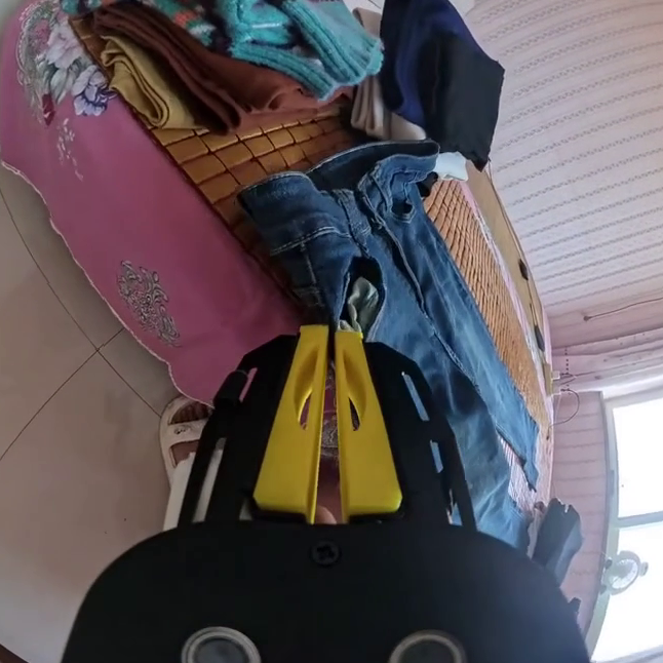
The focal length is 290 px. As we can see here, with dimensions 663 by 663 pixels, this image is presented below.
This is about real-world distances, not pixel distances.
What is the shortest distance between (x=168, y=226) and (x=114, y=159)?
0.086 m

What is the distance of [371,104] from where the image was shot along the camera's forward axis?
0.346 m

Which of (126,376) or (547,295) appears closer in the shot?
(126,376)

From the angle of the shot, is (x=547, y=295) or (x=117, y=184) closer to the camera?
(x=117, y=184)

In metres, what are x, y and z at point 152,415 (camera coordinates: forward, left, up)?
(0.560, 0.400, -0.188)

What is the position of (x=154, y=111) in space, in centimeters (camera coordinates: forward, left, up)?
(17.5, 15.2, 18.6)

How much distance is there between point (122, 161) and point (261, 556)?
293 mm

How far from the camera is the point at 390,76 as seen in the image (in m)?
0.303

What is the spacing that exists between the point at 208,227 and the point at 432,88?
1.211 ft

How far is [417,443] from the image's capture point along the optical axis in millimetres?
73

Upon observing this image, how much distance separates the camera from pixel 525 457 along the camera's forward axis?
0.739m

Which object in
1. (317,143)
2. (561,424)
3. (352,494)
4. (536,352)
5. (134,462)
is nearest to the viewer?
(352,494)

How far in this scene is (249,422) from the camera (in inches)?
3.09

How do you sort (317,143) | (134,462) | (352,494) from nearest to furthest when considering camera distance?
1. (352,494)
2. (317,143)
3. (134,462)

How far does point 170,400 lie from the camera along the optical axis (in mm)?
596

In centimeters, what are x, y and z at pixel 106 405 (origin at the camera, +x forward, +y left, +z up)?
(49.4, 47.9, -16.0)

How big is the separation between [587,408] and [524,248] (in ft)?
4.470

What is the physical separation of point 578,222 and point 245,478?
2370 mm

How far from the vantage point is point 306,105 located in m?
0.216

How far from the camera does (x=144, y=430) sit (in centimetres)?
53.9

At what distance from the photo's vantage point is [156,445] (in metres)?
0.550

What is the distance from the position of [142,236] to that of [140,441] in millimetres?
504

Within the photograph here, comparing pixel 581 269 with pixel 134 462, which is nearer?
pixel 134 462
